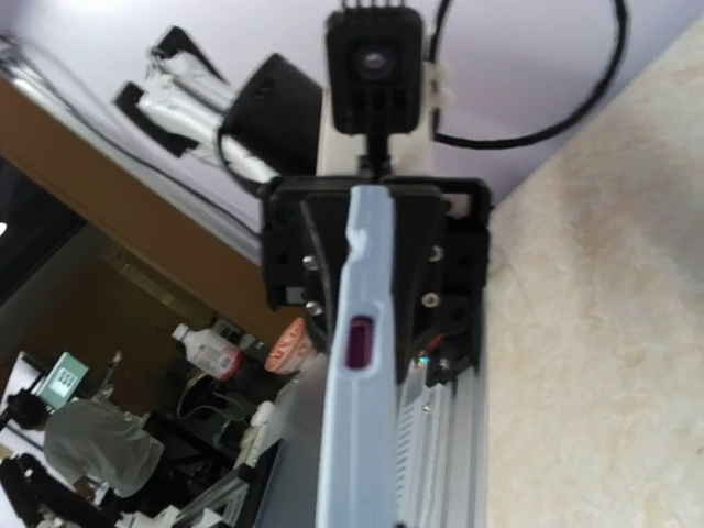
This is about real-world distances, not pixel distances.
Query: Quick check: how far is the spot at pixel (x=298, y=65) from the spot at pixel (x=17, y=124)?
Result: The segment joining the spot at pixel (x=298, y=65) and the spot at pixel (x=17, y=124) has a length of 134.5 cm.
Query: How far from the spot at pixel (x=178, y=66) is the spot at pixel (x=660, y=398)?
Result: From the spot at pixel (x=660, y=398) to the spot at pixel (x=178, y=66) it is 44.0 cm.
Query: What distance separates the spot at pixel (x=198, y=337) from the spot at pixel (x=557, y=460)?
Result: A string stretched from the spot at pixel (x=198, y=337) to the spot at pixel (x=557, y=460) would measure 79.3 cm.
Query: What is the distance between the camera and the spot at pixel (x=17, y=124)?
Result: Looking through the camera, the spot at pixel (x=17, y=124) is about 161.1 cm away.
